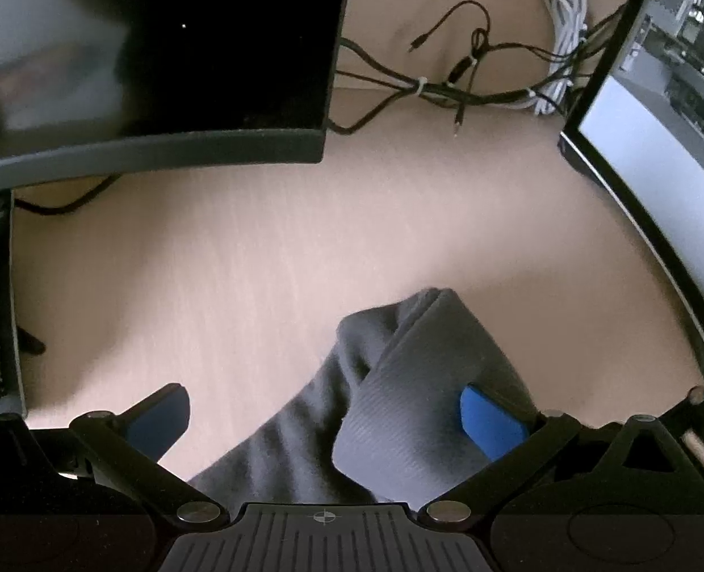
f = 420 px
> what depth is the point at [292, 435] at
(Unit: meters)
roughly 0.200 m
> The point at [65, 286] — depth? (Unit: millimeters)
roughly 221 mm
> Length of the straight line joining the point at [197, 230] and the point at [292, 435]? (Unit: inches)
roughly 5.9 in
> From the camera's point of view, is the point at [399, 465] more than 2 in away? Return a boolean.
true
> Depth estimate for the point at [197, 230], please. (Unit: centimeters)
roughly 26.8 cm
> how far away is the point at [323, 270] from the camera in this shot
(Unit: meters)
roughly 0.272 m
